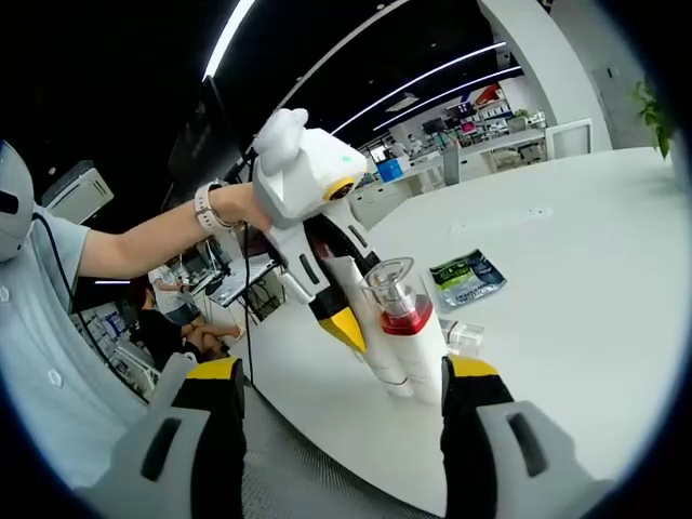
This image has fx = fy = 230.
(1) How far apart are the spot at (174, 155) and the spot at (409, 202) in real space, point to point, in mm?
Solution: I'd say 1169mm.
(2) Depth reading at the spot at (502, 144), in mm?
Solution: The camera is 1576mm from the spot at (502, 144).
(3) What distance separates the spot at (293, 87) from the camera, in mm?
Solution: It's 2496mm away.
(4) The spot at (337, 322) to the spot at (372, 145), how far, in mm?
Solution: Straight line: 5736mm.
(5) Quick one: the spot at (174, 155) nearer the lens than the spot at (386, 330)? Return a boolean.
Solution: false
(6) For this image, determine the depth of the spot at (372, 145). I need it in mm.
Solution: I'd estimate 5106mm.
(7) Camera distance of the spot at (409, 202), in mm?
Solution: I'd estimate 1127mm.
(8) How far into the scene is the spot at (337, 322), counting from the camera, in mm?
Solution: Looks like 182mm.
